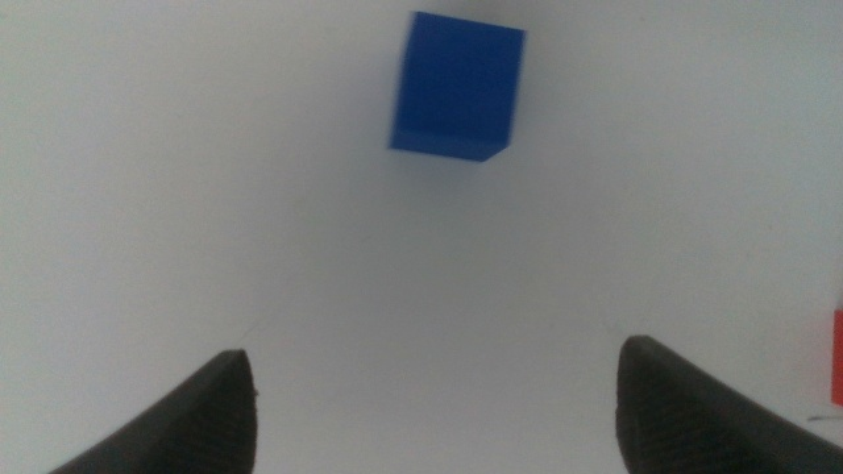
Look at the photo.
<question>What lateral correction lines the TCP up with the blue cube?</question>
<answer>0.4 inches right</answer>
<question>As the gripper's camera sees it, which way, up or down, to aim at the blue cube?</question>
<answer>up</answer>
<question>Question for the scene: gripper goes 12 inches ahead in its facing direction — is the blue cube still beyond it?</question>
<answer>no</answer>
